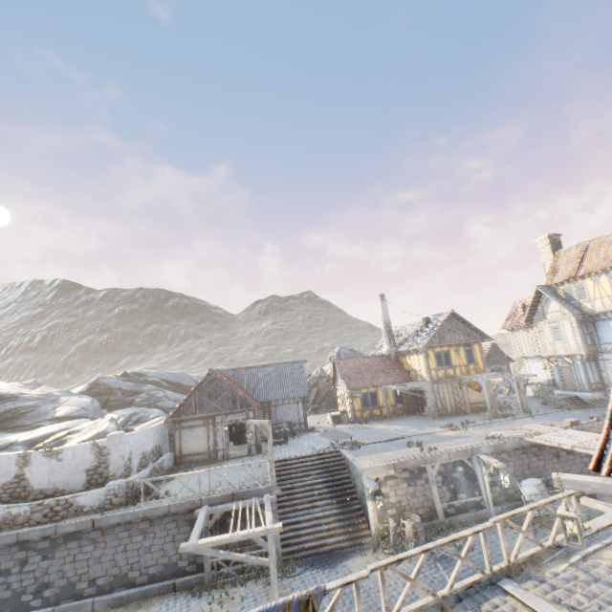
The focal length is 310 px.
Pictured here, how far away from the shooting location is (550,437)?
54.0 feet

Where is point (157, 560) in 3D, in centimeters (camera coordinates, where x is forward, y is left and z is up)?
(1344, 653, -1119)

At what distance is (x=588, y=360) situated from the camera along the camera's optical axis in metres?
24.1

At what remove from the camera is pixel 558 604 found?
6.39m

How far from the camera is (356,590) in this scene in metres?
6.18

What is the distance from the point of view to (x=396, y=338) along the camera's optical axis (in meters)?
34.2

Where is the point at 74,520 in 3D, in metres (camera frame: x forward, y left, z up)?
(13.38, 10.14, -9.39)

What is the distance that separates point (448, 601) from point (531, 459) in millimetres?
14497

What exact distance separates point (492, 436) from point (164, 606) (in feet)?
60.4

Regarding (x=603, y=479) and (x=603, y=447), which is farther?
(x=603, y=447)

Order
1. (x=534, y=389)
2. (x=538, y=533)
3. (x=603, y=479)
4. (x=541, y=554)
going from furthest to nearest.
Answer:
(x=534, y=389)
(x=538, y=533)
(x=541, y=554)
(x=603, y=479)

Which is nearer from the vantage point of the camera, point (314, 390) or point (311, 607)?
point (311, 607)

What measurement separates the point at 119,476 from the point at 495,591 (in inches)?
626

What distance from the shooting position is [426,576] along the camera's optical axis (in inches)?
483

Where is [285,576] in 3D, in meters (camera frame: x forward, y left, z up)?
(13.14, 0.88, -11.60)

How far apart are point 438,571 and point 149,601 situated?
11928 millimetres

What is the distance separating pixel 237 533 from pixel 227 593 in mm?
3696

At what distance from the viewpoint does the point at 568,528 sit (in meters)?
5.51

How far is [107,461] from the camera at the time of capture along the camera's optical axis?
49.5 feet

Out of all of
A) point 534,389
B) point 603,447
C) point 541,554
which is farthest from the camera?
point 534,389

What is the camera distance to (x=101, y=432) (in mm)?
19375

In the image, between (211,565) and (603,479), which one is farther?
(211,565)

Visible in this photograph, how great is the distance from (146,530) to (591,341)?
31.9m
